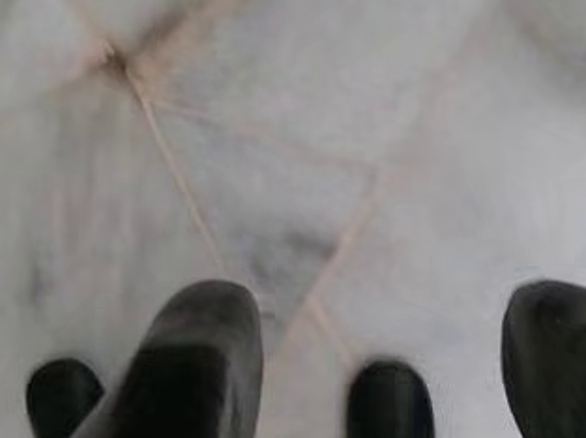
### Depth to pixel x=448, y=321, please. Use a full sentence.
The camera sees pixel x=448, y=321 at a depth of 25.3 inches.

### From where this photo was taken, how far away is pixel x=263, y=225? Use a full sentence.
The distance from the camera to pixel x=263, y=225 is 26.4 inches.

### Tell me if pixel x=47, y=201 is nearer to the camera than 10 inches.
No.

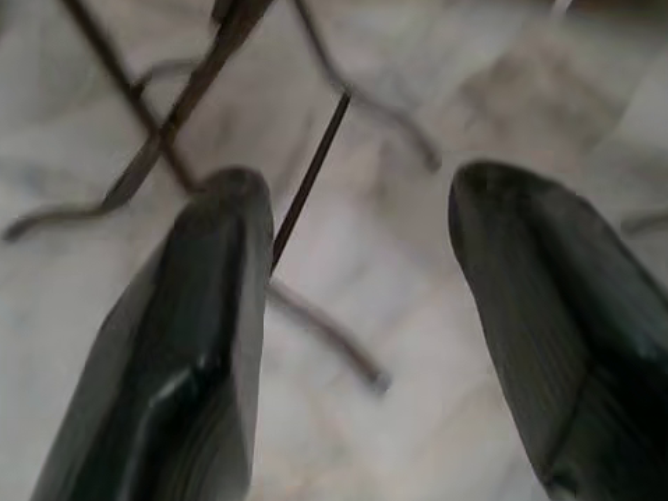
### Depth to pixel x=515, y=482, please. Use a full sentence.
The camera sees pixel x=515, y=482 at a depth of 31.1 inches.

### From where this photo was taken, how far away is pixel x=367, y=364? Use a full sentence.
The distance from the camera to pixel x=367, y=364 is 33.1 inches.

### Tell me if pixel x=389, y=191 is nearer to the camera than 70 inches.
Yes.

